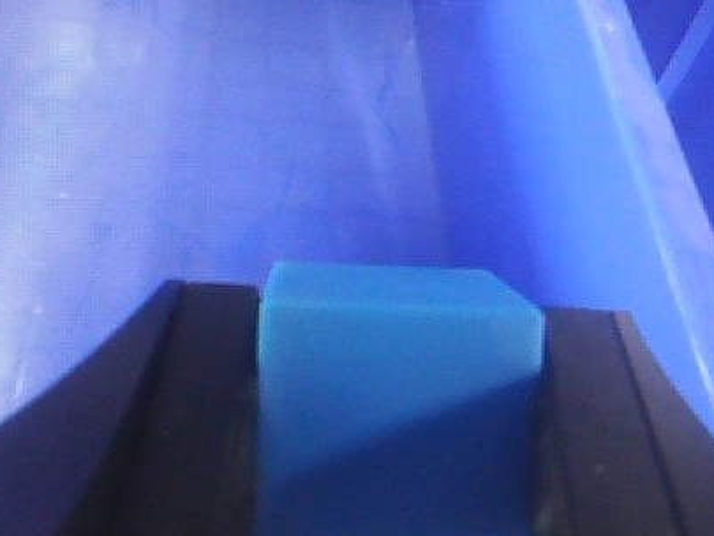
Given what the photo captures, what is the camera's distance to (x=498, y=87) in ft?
1.224

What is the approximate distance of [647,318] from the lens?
24.2 centimetres

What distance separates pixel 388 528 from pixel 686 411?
0.036 metres

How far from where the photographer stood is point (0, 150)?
416mm

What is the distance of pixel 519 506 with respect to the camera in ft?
0.337

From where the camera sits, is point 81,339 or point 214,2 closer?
point 81,339

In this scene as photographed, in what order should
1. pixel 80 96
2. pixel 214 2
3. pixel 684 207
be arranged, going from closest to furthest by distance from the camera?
pixel 684 207 → pixel 80 96 → pixel 214 2

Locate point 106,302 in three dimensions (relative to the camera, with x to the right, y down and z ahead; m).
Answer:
(-0.106, 0.014, 0.379)

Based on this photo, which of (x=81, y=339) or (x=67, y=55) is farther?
(x=67, y=55)

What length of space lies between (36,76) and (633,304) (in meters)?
0.331

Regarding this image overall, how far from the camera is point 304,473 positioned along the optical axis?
102 mm

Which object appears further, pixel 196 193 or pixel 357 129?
pixel 357 129

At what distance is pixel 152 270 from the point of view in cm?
39.3

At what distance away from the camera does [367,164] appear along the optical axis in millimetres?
453

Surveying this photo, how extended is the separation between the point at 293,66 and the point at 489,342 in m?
0.412

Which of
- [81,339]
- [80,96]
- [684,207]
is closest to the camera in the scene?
[684,207]

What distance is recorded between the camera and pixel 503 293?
0.341 feet

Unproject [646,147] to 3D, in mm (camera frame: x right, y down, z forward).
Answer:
(86, -36, 258)

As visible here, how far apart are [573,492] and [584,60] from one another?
0.772ft

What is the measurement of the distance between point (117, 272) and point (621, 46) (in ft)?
0.760

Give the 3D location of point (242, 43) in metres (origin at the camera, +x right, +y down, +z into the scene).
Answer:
(-0.066, -0.128, 0.491)

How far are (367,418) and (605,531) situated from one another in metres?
0.033

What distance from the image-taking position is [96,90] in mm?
449
